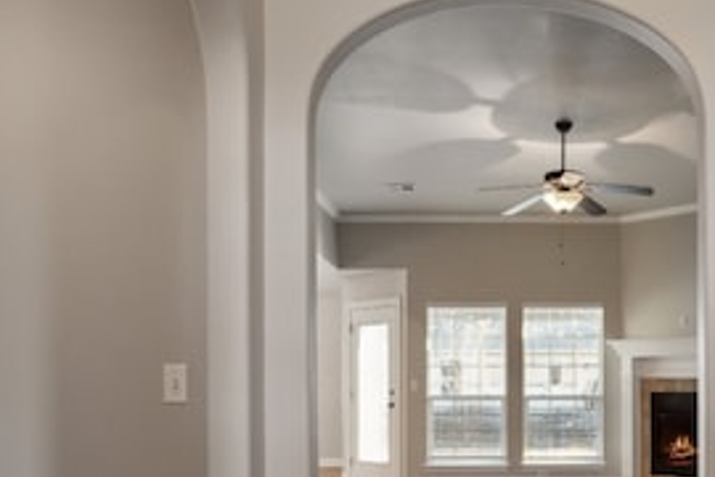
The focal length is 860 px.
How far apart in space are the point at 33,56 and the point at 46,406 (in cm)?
113

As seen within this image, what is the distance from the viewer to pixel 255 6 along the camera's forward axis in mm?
2892

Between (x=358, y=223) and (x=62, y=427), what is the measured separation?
6.66 m

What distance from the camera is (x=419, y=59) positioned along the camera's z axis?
4803 mm

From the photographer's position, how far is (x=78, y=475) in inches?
115

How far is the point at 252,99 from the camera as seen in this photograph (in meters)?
2.80

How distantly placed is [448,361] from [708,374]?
6.69 meters

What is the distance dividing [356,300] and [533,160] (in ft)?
11.7

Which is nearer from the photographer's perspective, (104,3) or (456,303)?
(104,3)

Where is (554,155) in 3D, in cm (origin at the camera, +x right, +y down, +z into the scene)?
(156, -66, 672)

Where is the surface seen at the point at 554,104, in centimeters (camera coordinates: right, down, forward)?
(127, -85, 546)

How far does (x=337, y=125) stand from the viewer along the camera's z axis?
6.21 metres

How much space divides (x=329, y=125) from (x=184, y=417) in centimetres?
359

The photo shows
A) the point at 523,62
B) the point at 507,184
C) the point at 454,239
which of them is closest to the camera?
the point at 523,62

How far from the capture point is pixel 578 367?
903cm

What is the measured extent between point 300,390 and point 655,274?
21.8ft

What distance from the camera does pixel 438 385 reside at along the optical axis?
925 centimetres

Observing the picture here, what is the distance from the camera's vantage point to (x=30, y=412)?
9.78ft

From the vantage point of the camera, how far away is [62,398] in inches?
117

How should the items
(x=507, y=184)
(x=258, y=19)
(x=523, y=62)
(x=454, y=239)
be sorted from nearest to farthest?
(x=258, y=19)
(x=523, y=62)
(x=507, y=184)
(x=454, y=239)

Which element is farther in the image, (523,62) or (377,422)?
(377,422)

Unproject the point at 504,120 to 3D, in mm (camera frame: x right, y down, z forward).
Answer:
(1016, -795, 5890)

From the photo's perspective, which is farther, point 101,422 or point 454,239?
point 454,239
